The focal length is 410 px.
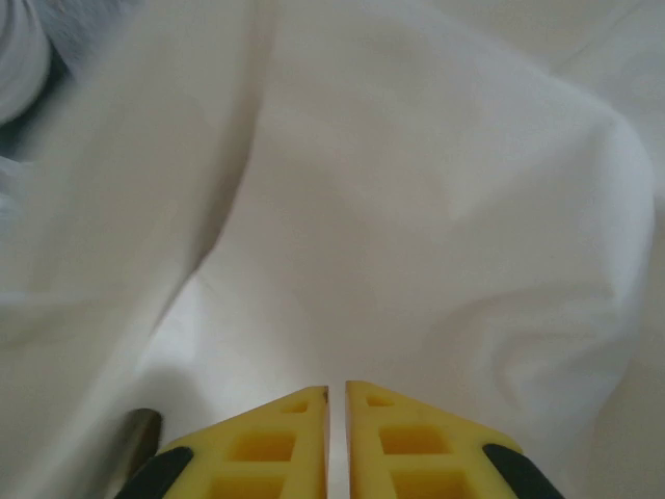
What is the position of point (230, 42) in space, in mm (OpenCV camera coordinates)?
(-82, -164, 317)

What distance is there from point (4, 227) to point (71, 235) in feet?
0.139

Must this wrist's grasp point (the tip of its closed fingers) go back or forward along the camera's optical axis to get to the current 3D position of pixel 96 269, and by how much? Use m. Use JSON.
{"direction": "forward", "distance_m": 0.184}

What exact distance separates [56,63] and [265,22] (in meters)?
0.166

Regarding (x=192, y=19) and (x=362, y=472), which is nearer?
(x=362, y=472)

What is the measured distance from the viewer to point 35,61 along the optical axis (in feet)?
0.621

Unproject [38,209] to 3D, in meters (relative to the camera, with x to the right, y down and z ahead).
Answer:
(-0.203, -0.028, 0.277)

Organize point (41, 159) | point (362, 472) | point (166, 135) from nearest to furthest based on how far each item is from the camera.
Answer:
point (362, 472) < point (41, 159) < point (166, 135)

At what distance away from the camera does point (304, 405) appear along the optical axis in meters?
0.081

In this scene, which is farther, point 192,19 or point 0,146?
point 192,19

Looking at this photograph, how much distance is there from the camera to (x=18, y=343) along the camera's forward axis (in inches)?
10.02

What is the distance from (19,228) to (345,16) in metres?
0.296

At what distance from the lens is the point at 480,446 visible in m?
0.064

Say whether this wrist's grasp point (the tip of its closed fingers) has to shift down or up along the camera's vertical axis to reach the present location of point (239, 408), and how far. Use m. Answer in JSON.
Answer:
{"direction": "down", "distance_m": 0.062}

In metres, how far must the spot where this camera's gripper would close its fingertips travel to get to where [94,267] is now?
0.249

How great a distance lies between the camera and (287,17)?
0.329 m

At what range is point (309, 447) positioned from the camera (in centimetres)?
6.6

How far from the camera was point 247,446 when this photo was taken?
2.79 inches

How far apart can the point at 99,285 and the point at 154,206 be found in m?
0.066

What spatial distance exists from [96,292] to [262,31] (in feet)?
0.770

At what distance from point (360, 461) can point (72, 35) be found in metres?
0.358

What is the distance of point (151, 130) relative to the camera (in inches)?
11.72

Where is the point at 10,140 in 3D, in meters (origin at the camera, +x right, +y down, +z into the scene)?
(-0.175, -0.059, 0.217)

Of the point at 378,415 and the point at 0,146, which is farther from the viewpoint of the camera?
the point at 0,146

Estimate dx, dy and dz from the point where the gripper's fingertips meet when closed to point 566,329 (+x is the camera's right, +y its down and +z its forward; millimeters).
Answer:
(155, 18, 177)

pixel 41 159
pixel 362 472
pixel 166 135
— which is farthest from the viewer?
pixel 166 135

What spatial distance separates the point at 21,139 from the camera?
22.1 cm
